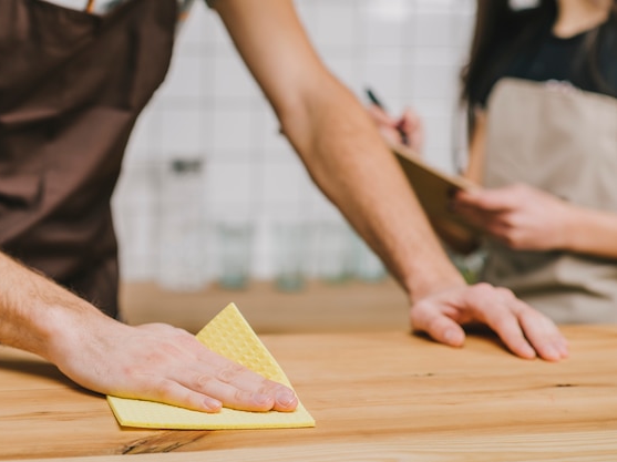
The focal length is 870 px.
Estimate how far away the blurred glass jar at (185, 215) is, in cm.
227.3
